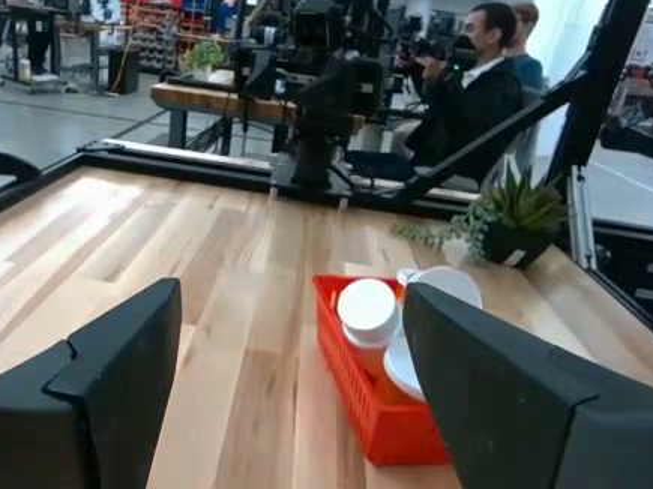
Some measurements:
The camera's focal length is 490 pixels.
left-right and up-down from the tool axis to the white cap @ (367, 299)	2.3 in right, 3.6 in down
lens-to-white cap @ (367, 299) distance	11.9 in
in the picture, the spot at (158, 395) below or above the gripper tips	below
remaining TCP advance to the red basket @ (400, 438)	5.0 in
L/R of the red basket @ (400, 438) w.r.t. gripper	right
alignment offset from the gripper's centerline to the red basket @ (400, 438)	2.9 in right, 6.3 in down
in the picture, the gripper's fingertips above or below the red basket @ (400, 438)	above
